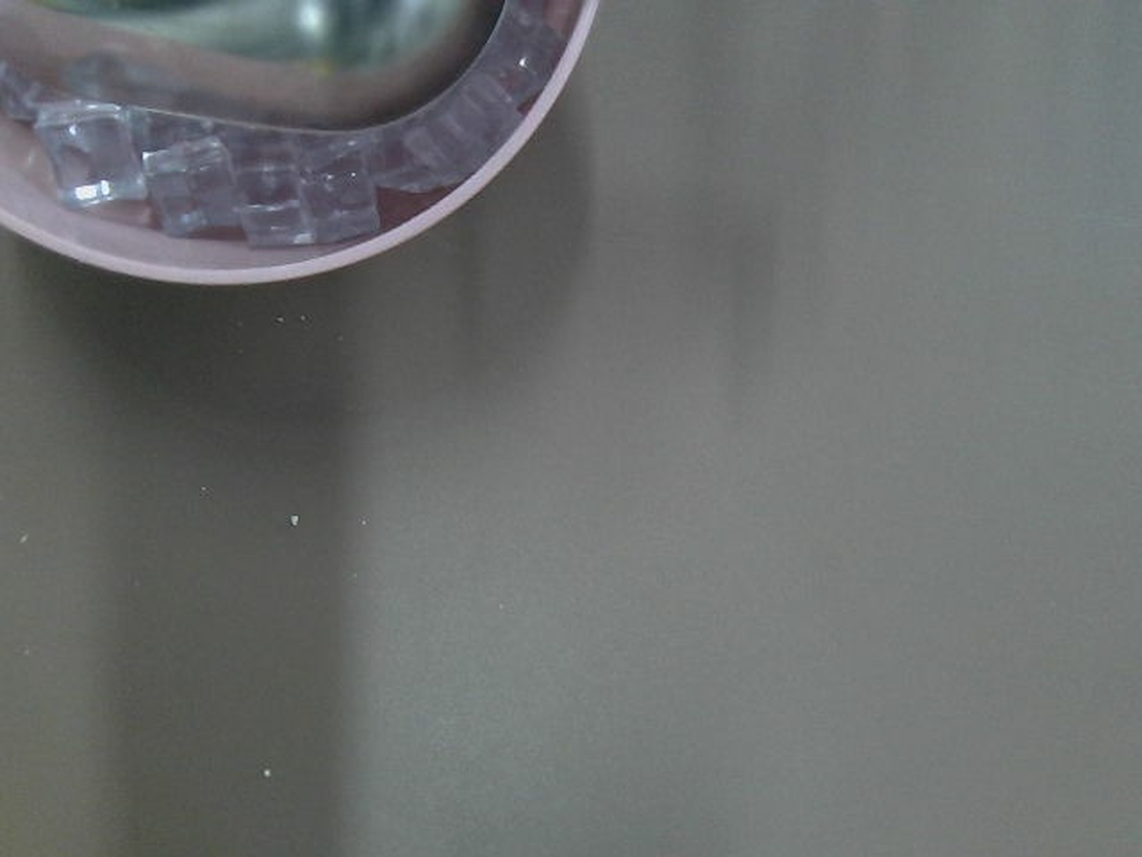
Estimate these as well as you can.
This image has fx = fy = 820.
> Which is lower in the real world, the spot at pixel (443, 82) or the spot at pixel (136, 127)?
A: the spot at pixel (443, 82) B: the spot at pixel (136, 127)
B: the spot at pixel (136, 127)
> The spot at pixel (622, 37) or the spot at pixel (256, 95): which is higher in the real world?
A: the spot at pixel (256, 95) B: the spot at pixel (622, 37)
A: the spot at pixel (256, 95)
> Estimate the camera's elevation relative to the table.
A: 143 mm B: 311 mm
B: 311 mm
